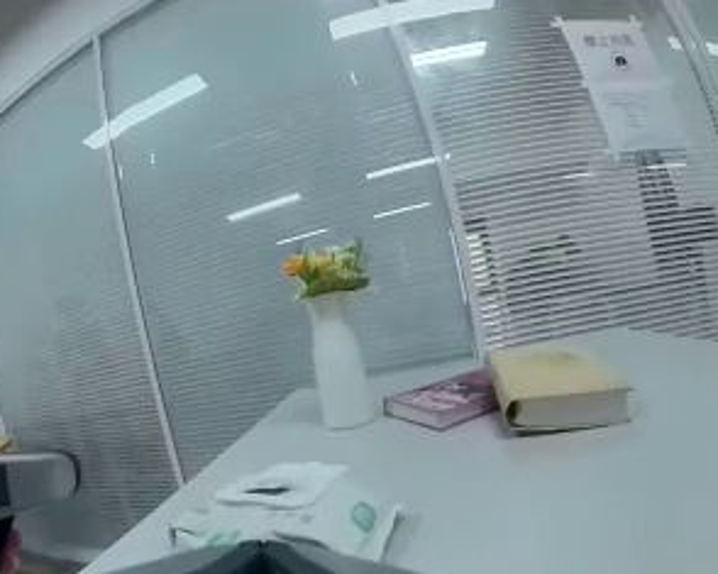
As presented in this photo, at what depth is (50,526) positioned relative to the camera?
1218mm

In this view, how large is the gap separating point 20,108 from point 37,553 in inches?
97.55

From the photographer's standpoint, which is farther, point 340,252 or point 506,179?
point 506,179

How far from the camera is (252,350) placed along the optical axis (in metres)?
1.149

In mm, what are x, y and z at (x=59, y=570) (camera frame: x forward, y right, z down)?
(1084, -1441, 1383)

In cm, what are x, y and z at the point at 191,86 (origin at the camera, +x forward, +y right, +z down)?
(122.7, -56.8, -76.4)

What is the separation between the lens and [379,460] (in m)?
0.454

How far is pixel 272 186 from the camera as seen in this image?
1.172 meters

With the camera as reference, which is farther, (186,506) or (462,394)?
(462,394)

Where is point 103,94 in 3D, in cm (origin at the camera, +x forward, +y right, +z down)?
(126.9, -99.7, -86.7)

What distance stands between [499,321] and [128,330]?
1273 millimetres

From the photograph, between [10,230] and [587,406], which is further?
[10,230]

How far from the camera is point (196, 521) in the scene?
25.7 centimetres

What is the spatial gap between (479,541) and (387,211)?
974 mm

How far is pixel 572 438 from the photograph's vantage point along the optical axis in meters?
0.408

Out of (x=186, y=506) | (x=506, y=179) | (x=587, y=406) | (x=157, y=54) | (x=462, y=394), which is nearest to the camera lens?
(x=186, y=506)

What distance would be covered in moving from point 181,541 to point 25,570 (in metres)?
2.103

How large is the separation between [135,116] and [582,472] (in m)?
1.653

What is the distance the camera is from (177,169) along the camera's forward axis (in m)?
1.213

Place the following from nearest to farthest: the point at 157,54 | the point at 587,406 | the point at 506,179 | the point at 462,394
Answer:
1. the point at 587,406
2. the point at 462,394
3. the point at 506,179
4. the point at 157,54

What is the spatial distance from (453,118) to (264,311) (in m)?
0.826

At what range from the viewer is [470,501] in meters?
0.315

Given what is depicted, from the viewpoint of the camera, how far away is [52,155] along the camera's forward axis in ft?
4.235
